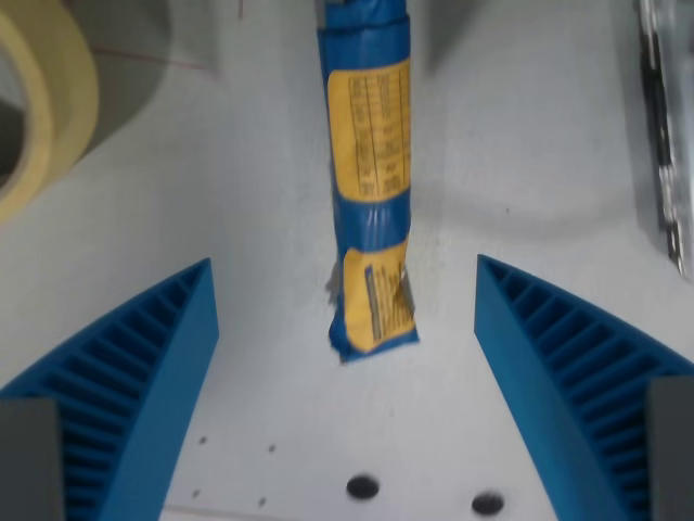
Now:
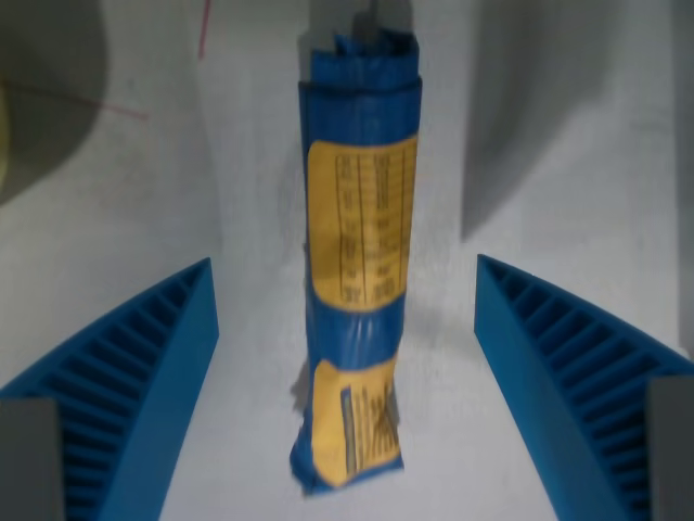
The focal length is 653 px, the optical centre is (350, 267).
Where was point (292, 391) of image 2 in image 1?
[327, 287]
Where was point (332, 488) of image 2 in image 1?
[363, 355]
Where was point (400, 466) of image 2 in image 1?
[416, 339]
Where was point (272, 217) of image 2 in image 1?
[302, 142]
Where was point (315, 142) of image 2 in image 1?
[332, 73]
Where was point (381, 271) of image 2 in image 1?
[389, 168]
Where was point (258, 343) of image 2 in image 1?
[297, 248]
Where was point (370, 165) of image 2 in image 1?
[374, 83]
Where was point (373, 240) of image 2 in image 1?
[381, 143]
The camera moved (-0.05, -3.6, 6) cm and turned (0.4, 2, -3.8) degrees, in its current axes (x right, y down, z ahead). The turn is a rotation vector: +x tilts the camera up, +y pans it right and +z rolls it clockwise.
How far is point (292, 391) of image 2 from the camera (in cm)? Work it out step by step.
Match in image 1: (327, 287)
Lens distortion: small
Without the rotation = (327, 287) rotated by (-0.4, -2, 3.8) degrees = (303, 289)
Shift in y = 289 - 391 = -102 px
Pixels from centre = 289 - 267 = 22 px
Depth = (focal length * move down - pixels from centre * move ahead) / shift = (653 * (-3.6) - 22 * 6) / (-102) = (-2350.8 - 132) / (-102) = -2482.8 / (-102) = 24.3 cm
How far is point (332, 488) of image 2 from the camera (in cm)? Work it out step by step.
Match in image 1: (363, 355)
Lens distortion: small
Without the rotation = (363, 355) rotated by (-0.4, -2, 3.8) degrees = (334, 360)
Shift in y = 360 - 488 = -128 px
Pixels from centre = 360 - 267 = 93 px
Depth = (focal length * move down - pixels from centre * move ahead) / shift = (653 * (-3.6) - 93 * 6) / (-128) = (-2350.8 - 558) / (-128) = -2908.8 / (-128) = 22.7 cm
